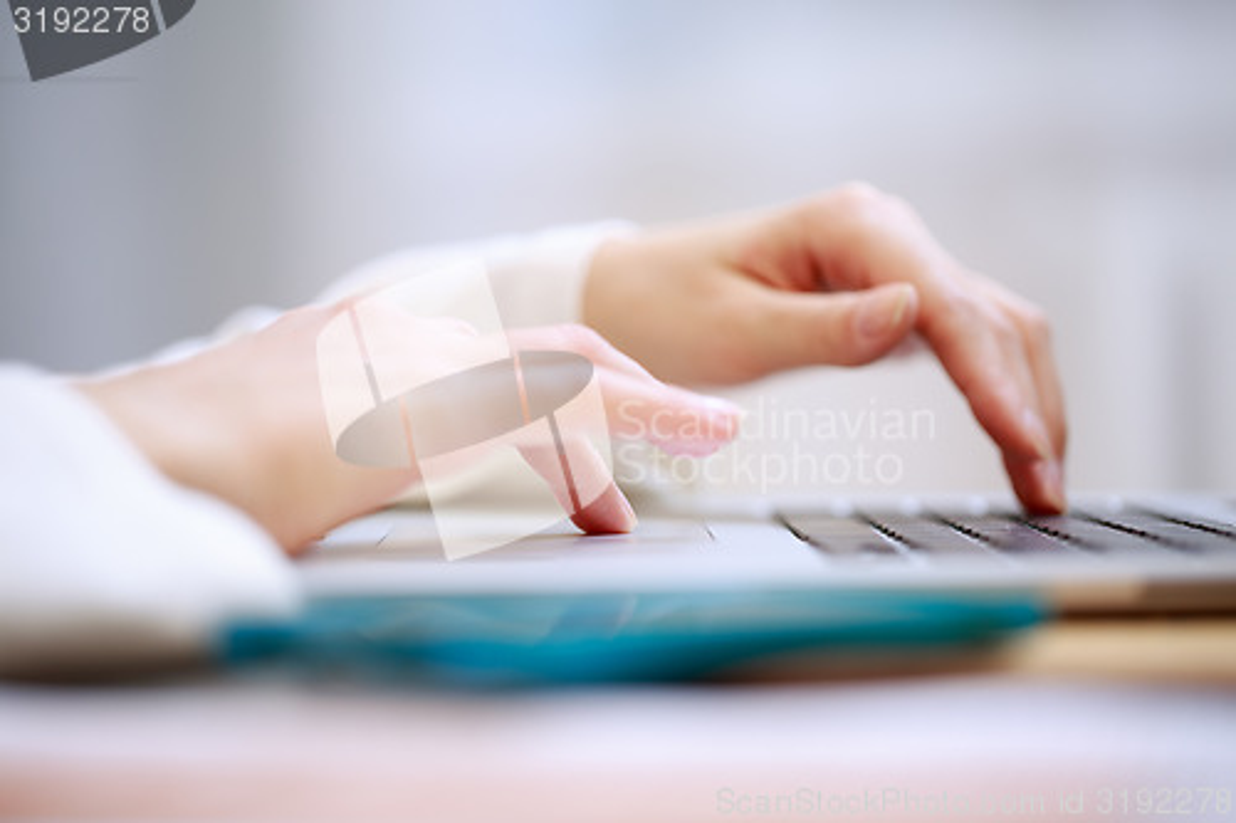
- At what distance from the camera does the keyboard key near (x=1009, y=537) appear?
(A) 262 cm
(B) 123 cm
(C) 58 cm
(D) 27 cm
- D
